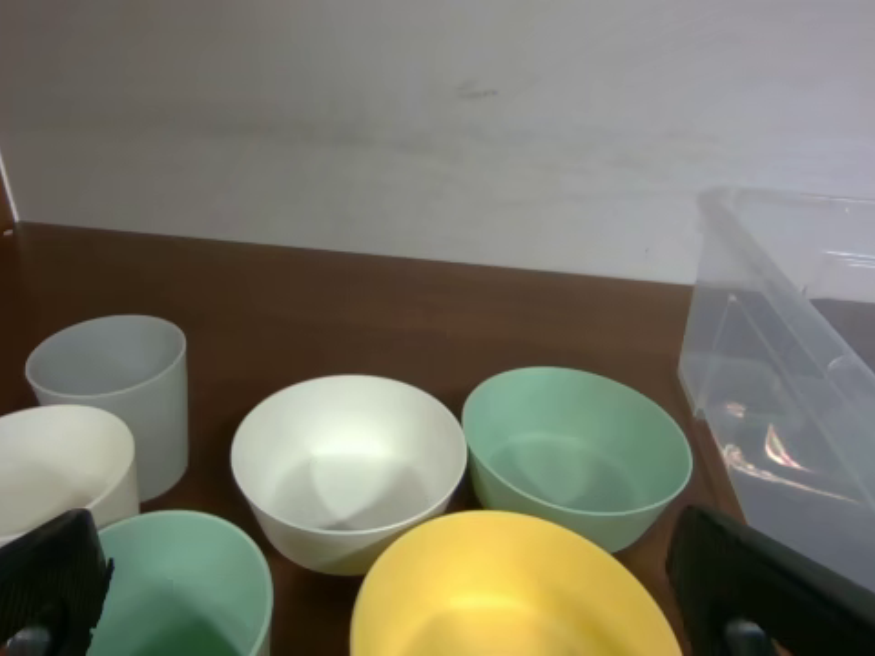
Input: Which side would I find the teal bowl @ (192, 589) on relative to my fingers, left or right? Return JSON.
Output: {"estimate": "left"}
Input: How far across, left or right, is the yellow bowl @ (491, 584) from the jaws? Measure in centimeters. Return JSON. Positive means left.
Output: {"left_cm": -4.4}
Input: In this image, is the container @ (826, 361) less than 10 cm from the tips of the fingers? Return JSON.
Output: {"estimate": false}
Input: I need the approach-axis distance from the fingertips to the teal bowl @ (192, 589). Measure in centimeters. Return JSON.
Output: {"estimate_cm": 8.4}
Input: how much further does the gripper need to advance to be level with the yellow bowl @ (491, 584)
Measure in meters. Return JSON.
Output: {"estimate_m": 0.118}
